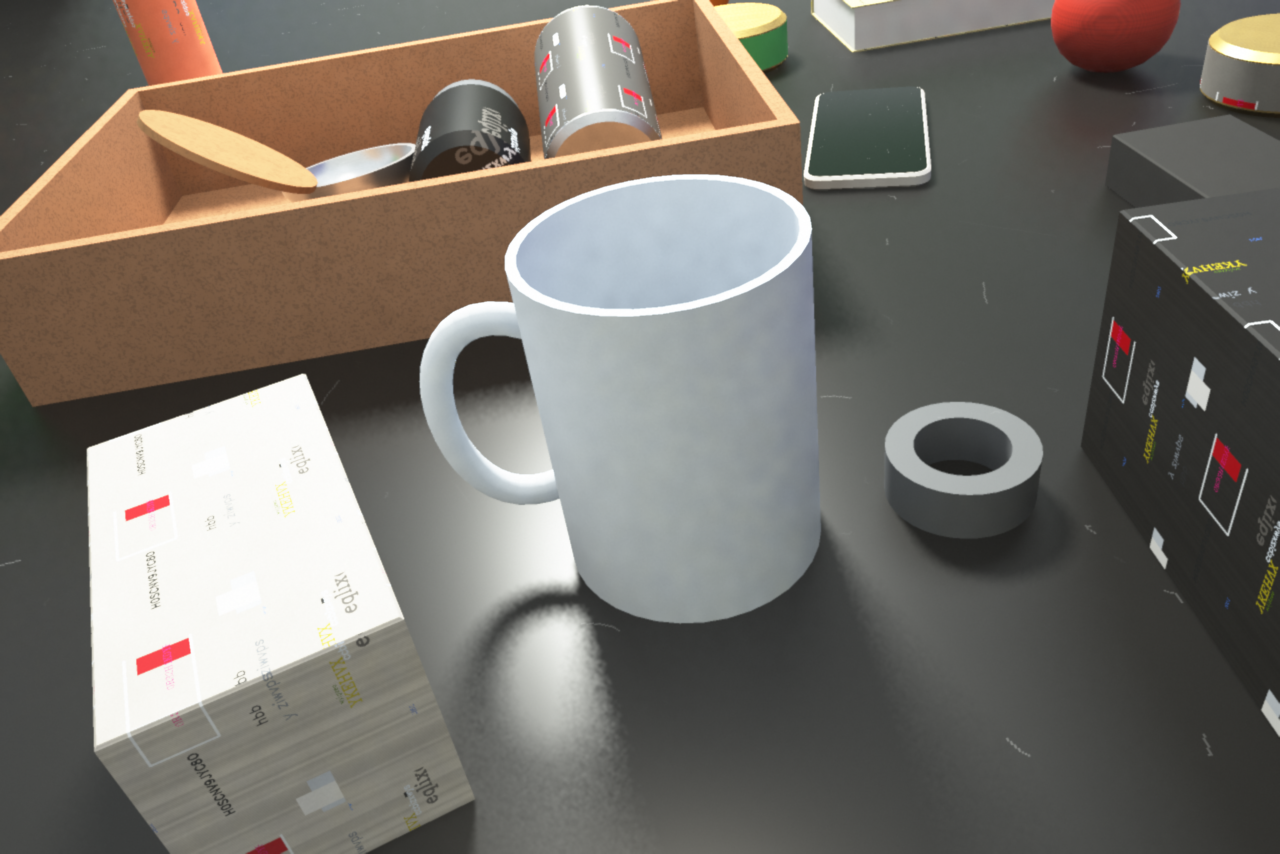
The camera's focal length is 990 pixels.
| point (774, 95) distance from viewpoint (centimeters) | 47 |
| the phone near (868, 140) observed depth (centimeters) | 59 |
| nearest to cam (the coaster near (226, 152)|point (729, 321)) | point (729, 321) |
| more remote of point (29, 671) and the mug near (661, 390) | point (29, 671) |
| lens-to-point (759, 95) distance (centimeters) | 48 |
| farther one between point (223, 15) and the box near (255, 641) | point (223, 15) |
